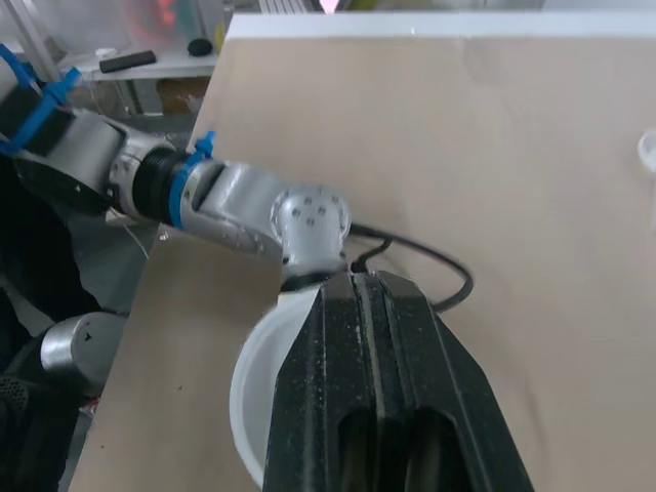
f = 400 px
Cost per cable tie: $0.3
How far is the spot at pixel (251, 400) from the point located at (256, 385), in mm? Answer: 4 mm
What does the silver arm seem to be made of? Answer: The silver arm seems to be made of metal.
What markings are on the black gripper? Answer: Small pale specks and scuffs
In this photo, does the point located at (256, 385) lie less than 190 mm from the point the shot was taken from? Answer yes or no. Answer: yes
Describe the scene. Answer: A black gripper points over a light brown tabletop, with a round white object partly hidden behind it. A silver robot arm with blue ties reaches in from the left, and a black cable loops out near its end. Behind the table on the left is a cluttered area with a white surface holding dark items.
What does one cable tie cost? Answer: $0.3
